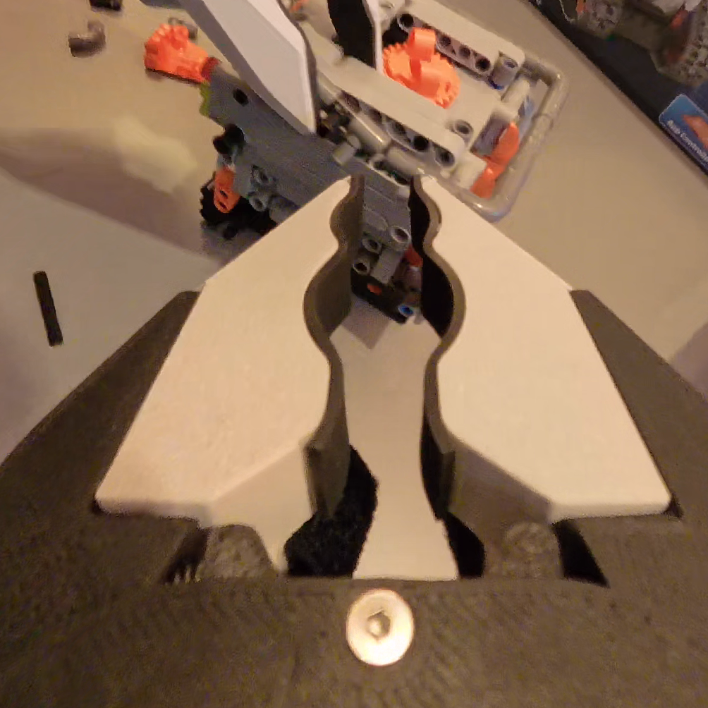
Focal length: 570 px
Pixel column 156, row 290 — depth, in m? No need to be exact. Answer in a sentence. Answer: The distance between the lens and pixel column 156, row 290 is 0.24m.
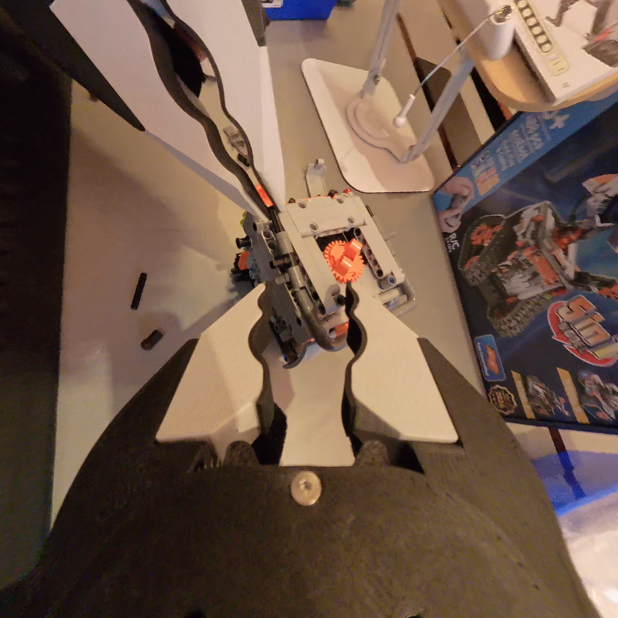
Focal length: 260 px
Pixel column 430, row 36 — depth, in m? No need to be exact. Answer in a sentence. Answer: The distance between the lens and pixel column 430, row 36 is 0.56m.
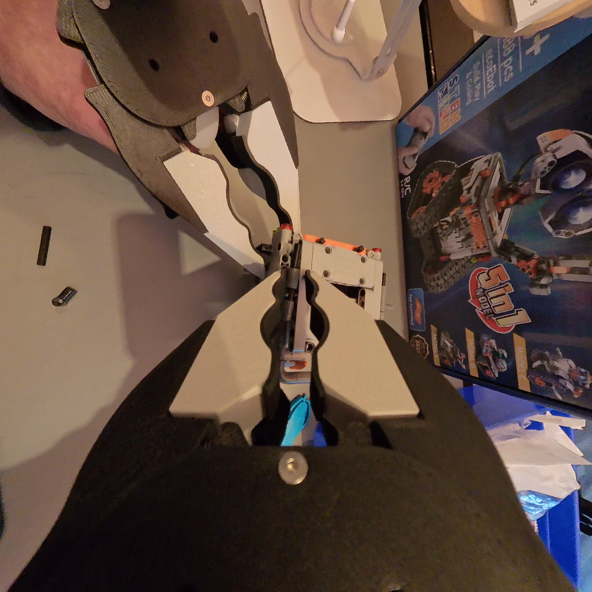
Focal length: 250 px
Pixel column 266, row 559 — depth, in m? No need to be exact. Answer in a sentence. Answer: The distance between the lens and pixel column 266, row 559 is 0.04m.
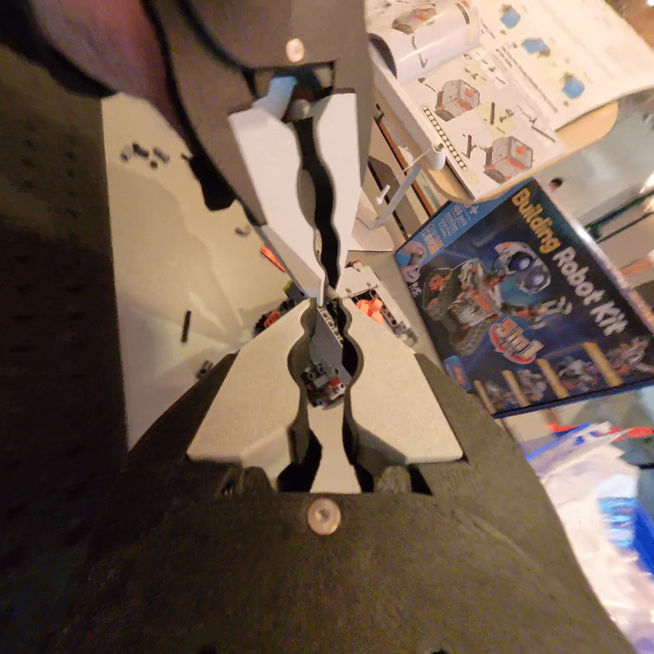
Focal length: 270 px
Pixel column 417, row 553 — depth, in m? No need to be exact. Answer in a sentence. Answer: The distance between the lens and pixel column 417, row 553 is 0.05m.
